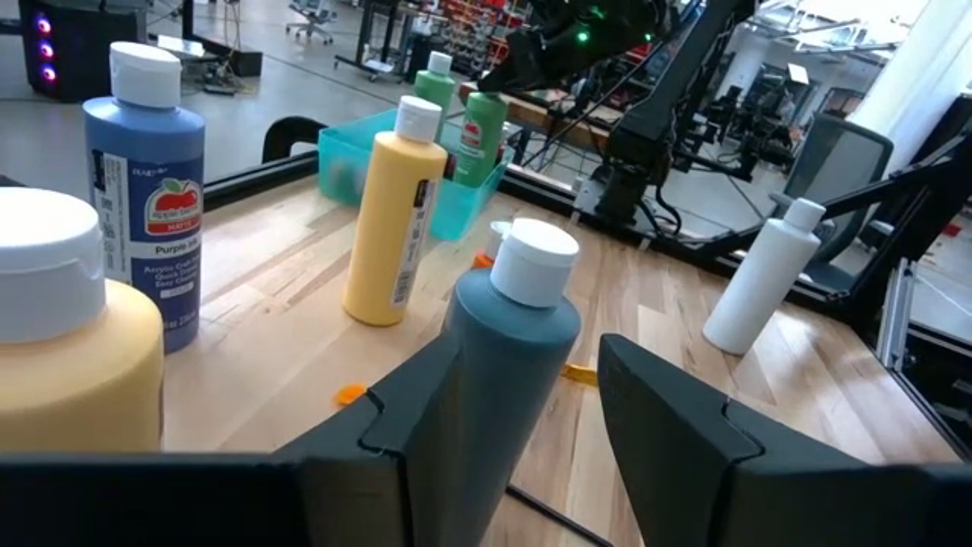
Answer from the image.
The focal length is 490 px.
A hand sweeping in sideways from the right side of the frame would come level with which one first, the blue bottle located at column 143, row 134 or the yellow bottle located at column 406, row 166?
the yellow bottle
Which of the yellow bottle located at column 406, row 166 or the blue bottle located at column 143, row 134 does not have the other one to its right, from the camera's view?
the yellow bottle
